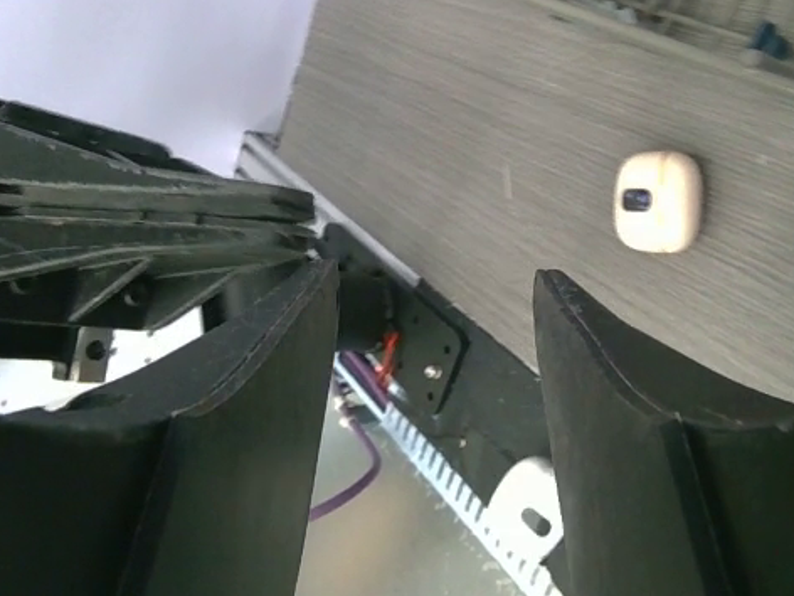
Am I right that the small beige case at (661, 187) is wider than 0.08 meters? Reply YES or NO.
NO
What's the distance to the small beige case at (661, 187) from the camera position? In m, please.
0.334
